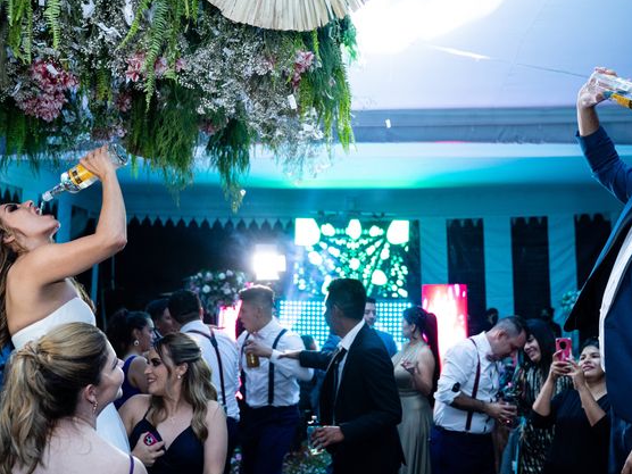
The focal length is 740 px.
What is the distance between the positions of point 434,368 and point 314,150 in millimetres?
3436

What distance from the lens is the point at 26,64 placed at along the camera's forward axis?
1.77 m

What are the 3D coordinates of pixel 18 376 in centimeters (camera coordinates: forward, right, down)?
(185, -74, 35)

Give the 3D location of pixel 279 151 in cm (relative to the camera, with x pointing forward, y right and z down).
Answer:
(226, -11, -26)

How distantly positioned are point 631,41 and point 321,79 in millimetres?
3435

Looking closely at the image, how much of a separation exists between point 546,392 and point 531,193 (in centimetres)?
737

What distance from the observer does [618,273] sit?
2121 millimetres

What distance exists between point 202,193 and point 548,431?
308 inches

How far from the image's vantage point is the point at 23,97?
2.01 m

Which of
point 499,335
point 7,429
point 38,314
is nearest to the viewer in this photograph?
point 7,429

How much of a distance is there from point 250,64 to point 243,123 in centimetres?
41

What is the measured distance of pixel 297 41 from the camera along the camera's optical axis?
1.87m

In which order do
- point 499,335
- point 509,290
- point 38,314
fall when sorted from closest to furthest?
point 38,314 < point 499,335 < point 509,290

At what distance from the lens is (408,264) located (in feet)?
36.5

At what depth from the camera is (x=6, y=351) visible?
504 cm

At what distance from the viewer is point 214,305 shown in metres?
9.71

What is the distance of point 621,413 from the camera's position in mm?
2056

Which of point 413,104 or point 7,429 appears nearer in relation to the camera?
point 7,429

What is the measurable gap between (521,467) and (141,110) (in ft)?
10.7

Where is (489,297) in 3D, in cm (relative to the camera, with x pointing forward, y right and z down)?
(1088, 255, 88)

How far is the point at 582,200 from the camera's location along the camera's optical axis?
10754mm

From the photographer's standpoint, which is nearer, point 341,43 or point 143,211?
point 341,43
